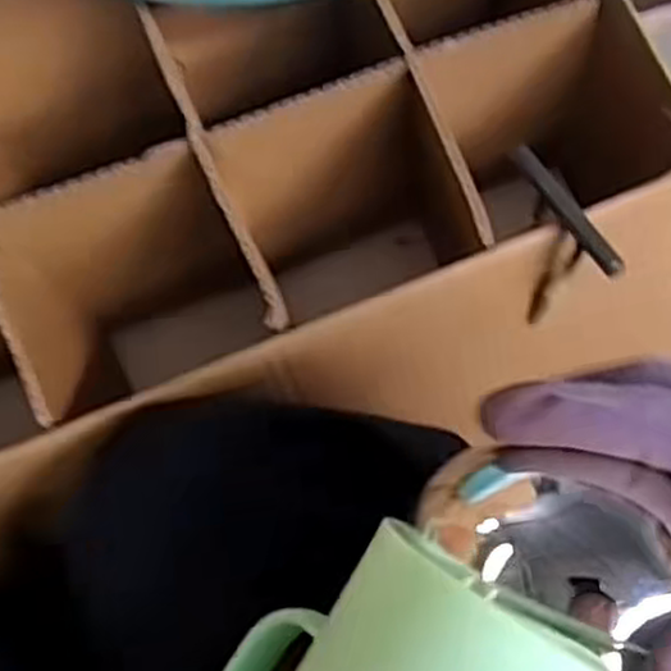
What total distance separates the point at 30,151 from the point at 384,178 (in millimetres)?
220

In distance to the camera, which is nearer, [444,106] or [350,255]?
[444,106]

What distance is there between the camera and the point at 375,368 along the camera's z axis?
0.477 metres

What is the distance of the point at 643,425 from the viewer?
0.255 meters

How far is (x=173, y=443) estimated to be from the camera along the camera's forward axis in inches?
19.35

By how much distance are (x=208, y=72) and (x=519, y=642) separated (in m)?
0.487

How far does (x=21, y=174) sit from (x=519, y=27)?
328 millimetres

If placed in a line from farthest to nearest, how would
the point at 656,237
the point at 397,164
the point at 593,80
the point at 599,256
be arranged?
the point at 397,164 > the point at 593,80 > the point at 656,237 > the point at 599,256

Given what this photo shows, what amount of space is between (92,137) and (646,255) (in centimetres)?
37.1

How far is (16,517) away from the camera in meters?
0.466

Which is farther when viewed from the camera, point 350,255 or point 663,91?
point 350,255

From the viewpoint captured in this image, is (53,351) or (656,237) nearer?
(656,237)

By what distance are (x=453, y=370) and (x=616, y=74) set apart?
18.9 centimetres

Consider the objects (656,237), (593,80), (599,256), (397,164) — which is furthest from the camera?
(397,164)

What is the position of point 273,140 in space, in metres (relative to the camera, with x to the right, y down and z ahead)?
(-0.030, -0.100, 0.504)

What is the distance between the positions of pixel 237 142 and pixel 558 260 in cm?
17.2

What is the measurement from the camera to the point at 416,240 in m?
0.662

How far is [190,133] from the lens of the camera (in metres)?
0.482

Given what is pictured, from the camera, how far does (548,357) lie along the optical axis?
0.501 meters

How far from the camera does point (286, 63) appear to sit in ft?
2.124

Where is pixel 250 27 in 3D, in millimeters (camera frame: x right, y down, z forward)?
(-50, -190, 612)

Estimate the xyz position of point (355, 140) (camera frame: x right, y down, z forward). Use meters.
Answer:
(0.012, -0.106, 0.531)

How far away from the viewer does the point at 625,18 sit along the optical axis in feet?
1.606
